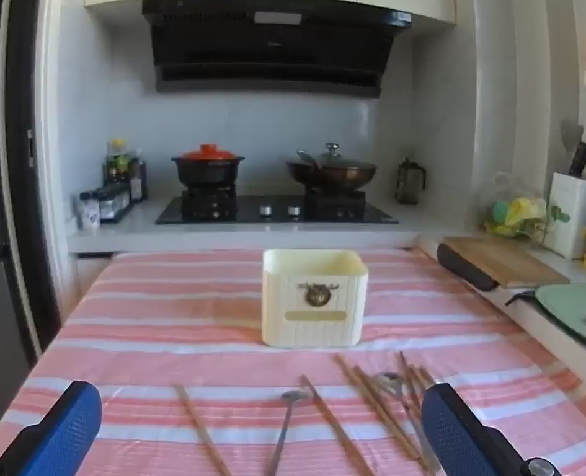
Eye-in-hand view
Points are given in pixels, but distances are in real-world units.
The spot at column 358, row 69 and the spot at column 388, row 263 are 81 cm apart.
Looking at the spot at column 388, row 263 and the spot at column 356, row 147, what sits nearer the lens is the spot at column 388, row 263.
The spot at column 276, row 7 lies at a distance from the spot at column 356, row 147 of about 69 cm.
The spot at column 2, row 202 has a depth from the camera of 81 cm.
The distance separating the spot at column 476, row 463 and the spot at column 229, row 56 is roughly 142 cm.
